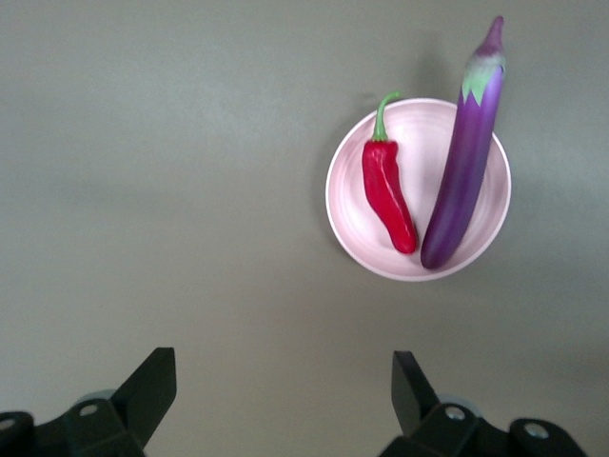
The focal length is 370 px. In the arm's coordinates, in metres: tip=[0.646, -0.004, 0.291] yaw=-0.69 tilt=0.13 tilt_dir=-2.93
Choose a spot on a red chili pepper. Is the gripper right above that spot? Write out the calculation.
Red chili pepper: pixel (379, 164)
Spot straight below the gripper: (318, 238)
Offset right in the picture ≈ 0.066 m
Offset up in the picture ≈ 0.088 m
Picture right, in the arm's axes = (cos(yaw), sin(yaw)) = (cos(-0.69), sin(-0.69)) = (0.771, -0.637)
Picture up, in the arm's axes = (-sin(yaw), cos(yaw)) = (0.637, 0.771)
Move = offset right * picture right + offset up * picture up = 0.066 * (0.771, -0.637) + 0.088 * (0.637, 0.771) = (0.107, 0.026) m
New position = tip + move = (0.646, -0.004) + (0.107, 0.026) = (0.753, 0.022) m
Length of the move = sqrt(0.107^2 + 0.026^2) = 0.110 m
Lined up (within 0.02 m)? 0.110 >= 0.02, so no
